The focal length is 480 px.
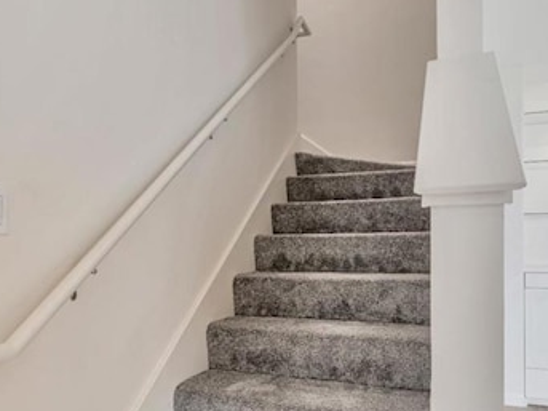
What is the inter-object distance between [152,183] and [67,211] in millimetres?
345

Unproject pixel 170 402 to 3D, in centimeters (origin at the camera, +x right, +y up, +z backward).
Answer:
(-36, -67, -158)

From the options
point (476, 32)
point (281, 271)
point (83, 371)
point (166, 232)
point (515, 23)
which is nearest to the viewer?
point (476, 32)

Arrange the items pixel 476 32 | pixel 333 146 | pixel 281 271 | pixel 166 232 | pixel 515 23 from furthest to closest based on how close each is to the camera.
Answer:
pixel 333 146 > pixel 515 23 > pixel 281 271 > pixel 166 232 > pixel 476 32

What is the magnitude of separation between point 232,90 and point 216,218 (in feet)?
1.98

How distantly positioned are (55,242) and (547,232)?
390 cm

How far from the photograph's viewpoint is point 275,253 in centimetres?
231

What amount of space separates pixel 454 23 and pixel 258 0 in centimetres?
166

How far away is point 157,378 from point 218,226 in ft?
2.33

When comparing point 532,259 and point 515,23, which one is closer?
point 515,23

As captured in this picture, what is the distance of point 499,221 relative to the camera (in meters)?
0.92

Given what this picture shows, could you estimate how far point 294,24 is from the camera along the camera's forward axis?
294cm

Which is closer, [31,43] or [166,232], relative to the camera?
[31,43]

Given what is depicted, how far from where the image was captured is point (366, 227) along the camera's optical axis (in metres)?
2.42

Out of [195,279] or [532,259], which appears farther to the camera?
[532,259]

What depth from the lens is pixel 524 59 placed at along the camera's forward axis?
3.55m

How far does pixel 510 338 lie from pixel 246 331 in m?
2.49

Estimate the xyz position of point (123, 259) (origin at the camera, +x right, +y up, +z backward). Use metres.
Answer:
(-0.45, -0.17, -1.43)

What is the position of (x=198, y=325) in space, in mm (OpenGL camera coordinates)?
(-292, -467, -1811)

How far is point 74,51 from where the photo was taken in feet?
4.34

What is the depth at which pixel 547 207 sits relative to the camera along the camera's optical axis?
3907 millimetres

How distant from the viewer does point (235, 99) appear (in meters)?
2.11

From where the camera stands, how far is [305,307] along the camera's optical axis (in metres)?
1.99
